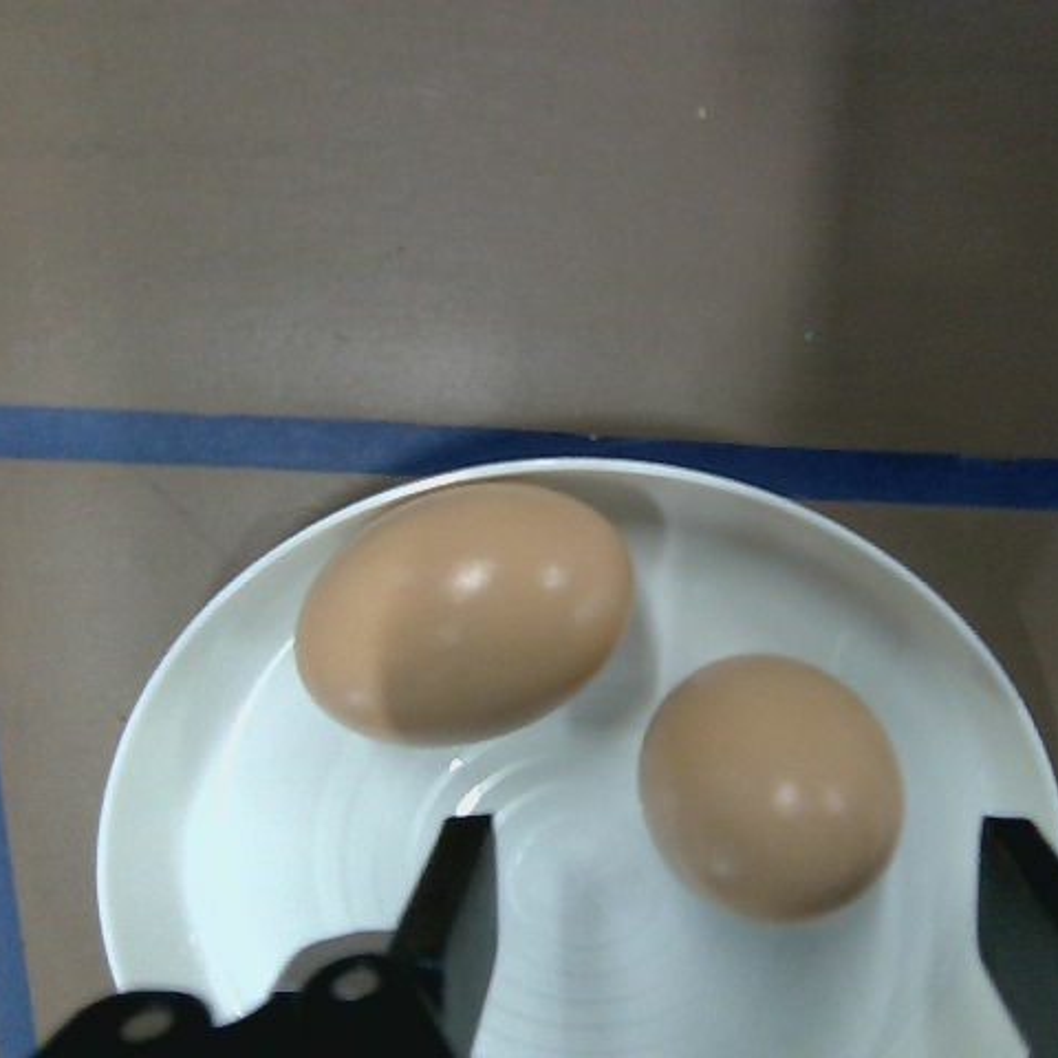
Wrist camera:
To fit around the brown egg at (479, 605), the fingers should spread 39 mm.
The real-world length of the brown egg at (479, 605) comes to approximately 56 mm.
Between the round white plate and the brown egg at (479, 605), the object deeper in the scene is the round white plate.
